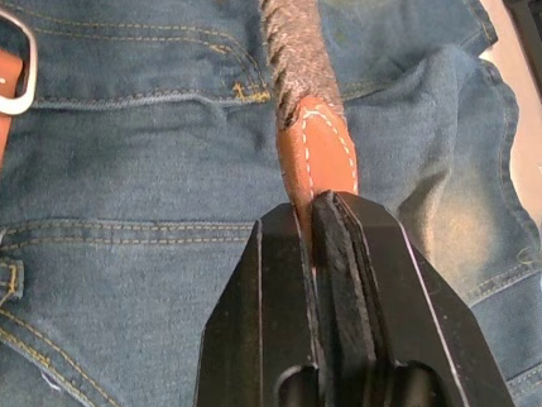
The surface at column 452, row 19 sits 44.9 cm from the camera.
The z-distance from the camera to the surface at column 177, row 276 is 23.2 cm.
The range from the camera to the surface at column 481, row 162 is 41.0 cm.
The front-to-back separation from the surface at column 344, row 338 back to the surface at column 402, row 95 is 29.3 cm.
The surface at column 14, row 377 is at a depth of 17.7 cm.
